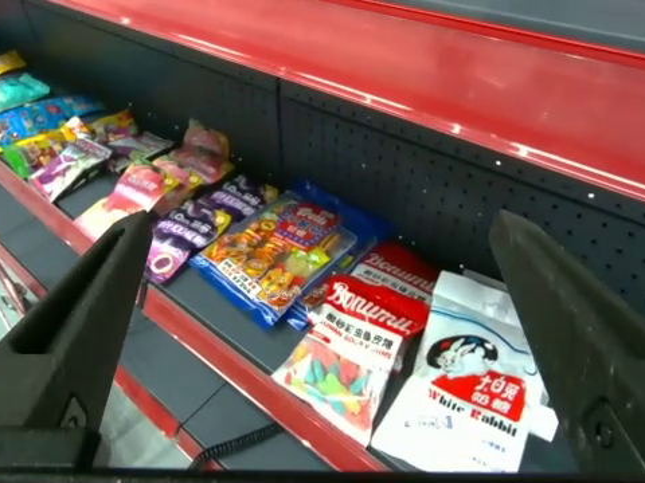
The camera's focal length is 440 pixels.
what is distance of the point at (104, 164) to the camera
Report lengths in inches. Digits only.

31.1

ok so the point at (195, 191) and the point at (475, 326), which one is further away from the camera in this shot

point at (195, 191)

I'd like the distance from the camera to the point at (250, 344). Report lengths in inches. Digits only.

21.2

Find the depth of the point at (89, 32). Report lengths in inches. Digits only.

35.2

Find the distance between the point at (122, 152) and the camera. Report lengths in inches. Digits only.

32.8

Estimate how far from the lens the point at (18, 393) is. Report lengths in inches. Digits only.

2.6

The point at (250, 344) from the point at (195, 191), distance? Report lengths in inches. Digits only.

12.7

